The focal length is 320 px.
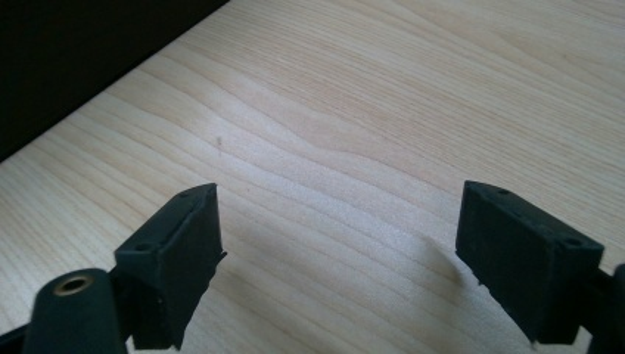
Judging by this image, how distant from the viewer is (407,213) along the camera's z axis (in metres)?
0.116

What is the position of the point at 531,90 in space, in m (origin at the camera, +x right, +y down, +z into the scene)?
(0.102, -0.040, 0.147)

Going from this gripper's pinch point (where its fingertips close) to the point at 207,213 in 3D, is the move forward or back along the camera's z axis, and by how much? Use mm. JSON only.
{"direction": "back", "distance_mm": 31}

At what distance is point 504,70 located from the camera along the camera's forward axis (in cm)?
15.5

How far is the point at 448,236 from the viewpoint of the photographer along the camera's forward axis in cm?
11.1

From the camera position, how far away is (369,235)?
0.369 feet

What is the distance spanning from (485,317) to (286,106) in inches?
4.32

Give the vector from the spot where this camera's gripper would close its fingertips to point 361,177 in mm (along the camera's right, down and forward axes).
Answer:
(11, -6, 12)

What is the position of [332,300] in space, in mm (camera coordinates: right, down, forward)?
(6, 39, 102)

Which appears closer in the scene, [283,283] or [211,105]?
[283,283]

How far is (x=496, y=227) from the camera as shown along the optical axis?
0.075 meters

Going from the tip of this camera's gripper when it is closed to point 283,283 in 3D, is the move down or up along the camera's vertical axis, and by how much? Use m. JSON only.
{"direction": "down", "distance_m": 0.028}

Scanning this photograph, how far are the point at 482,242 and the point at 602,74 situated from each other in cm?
13.6

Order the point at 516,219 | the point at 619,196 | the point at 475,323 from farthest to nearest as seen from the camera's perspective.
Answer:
the point at 619,196 → the point at 475,323 → the point at 516,219

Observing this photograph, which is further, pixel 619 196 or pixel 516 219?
pixel 619 196

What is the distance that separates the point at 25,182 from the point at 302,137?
112 millimetres

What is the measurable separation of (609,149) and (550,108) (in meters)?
0.027

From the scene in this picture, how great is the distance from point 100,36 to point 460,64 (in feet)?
0.549

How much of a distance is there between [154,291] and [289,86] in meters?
0.114

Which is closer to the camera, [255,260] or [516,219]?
[516,219]

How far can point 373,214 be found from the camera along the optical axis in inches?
4.59

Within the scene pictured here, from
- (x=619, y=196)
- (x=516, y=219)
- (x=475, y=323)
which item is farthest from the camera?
(x=619, y=196)

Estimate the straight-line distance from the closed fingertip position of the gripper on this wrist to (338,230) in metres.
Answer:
0.013

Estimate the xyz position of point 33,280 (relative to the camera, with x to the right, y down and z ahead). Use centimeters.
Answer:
(-9.4, 3.5, 10.7)

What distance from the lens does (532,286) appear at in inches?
2.55

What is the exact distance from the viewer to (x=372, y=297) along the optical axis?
0.102 metres

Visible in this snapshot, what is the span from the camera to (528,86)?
0.488 feet
